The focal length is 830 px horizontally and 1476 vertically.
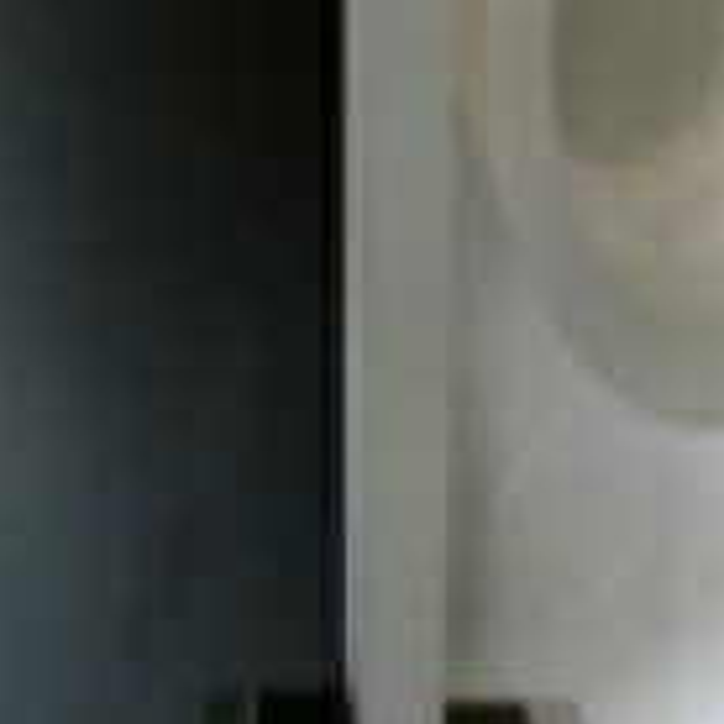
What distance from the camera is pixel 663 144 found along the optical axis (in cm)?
8.8

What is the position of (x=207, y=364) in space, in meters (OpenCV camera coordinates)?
(-0.018, 0.000, 0.094)

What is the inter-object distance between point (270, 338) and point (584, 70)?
0.124 ft

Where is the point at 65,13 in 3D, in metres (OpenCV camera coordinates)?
(-0.031, -0.021, 0.086)

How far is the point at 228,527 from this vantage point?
0.321 feet

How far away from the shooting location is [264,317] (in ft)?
0.30

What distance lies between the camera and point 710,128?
0.09 meters

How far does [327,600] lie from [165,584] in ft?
0.06

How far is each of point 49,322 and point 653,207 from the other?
6.5cm

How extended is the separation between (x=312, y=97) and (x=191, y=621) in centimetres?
3.9

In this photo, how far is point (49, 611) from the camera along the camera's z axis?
0.10 meters

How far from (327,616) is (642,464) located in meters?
0.04

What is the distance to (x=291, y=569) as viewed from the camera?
99 millimetres

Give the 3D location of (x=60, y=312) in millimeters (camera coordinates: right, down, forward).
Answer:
(-34, -3, 92)

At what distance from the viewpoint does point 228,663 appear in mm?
101

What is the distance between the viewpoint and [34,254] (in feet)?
0.30

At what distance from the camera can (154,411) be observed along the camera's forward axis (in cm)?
9.5
